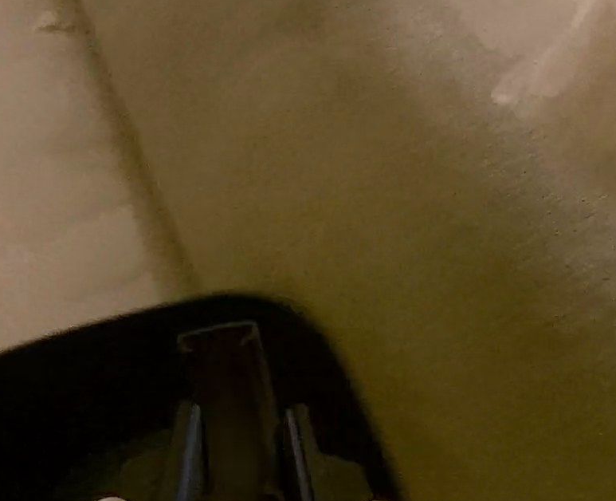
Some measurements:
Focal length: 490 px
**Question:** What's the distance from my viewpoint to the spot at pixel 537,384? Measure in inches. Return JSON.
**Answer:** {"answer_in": 5.6}

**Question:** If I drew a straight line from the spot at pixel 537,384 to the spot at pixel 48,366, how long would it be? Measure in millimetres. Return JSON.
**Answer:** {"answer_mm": 201}

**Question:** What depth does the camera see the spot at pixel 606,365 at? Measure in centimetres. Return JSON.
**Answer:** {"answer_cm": 12.3}

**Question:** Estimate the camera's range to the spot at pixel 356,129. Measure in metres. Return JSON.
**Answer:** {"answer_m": 0.190}

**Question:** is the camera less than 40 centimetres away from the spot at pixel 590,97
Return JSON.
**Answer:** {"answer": true}

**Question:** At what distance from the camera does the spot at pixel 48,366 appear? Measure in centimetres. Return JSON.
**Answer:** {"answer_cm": 19.7}

